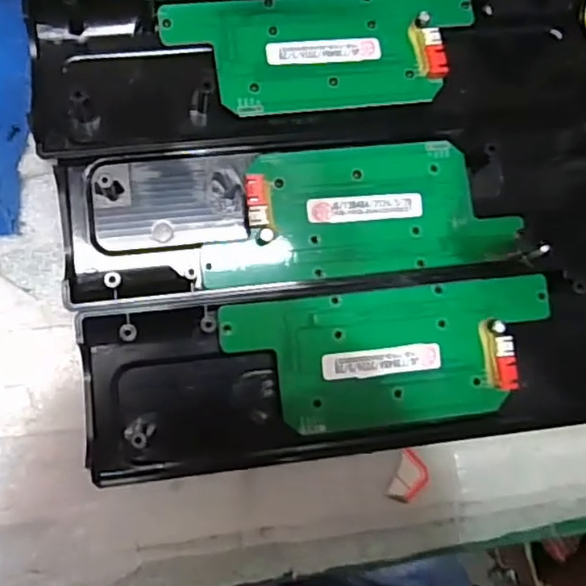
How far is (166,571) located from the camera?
266mm

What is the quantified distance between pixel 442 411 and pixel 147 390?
12.0 cm

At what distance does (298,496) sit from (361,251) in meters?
0.104

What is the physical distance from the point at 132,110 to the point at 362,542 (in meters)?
0.205

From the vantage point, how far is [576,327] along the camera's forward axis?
31.3cm

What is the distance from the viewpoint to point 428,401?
27.4 centimetres

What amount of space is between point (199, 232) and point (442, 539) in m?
0.166

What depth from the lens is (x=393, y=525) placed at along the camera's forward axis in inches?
11.15

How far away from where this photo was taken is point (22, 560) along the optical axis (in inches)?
9.94

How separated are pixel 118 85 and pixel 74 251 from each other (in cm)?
7.2

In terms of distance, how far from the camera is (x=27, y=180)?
10.29 inches

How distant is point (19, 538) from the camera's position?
0.252 m

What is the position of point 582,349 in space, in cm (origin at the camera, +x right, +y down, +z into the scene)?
(13.2, 2.5, 31.3)

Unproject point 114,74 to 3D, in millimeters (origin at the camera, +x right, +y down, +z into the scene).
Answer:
(-75, -92, 261)

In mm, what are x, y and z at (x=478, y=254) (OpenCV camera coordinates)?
(76, -17, 277)

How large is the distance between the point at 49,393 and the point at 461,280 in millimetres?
173

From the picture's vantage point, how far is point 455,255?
0.278 m

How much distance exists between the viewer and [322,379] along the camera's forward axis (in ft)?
0.867
